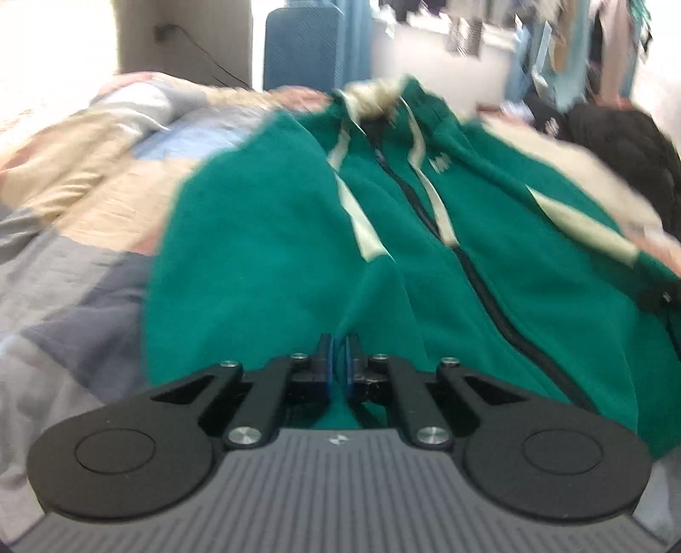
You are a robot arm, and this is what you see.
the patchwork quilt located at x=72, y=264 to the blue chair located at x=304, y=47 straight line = 60.9 in
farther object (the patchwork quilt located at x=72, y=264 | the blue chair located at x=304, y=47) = The blue chair
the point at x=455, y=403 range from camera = 3.0 in
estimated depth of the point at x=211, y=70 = 53.8 in
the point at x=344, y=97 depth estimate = 20.2 in
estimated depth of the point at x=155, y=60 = 45.8 in
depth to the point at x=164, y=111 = 23.0 in
